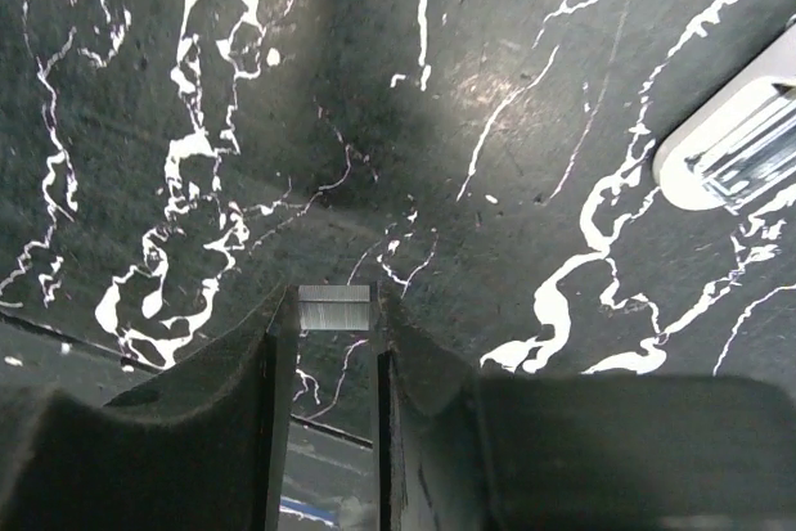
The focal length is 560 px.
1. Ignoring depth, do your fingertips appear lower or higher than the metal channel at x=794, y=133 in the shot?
Lower.
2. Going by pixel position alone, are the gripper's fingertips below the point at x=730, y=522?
No.
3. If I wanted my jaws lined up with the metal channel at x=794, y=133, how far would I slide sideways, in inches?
4.9 in to the right.
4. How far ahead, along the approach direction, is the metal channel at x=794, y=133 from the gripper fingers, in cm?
Roughly 3.1 cm.
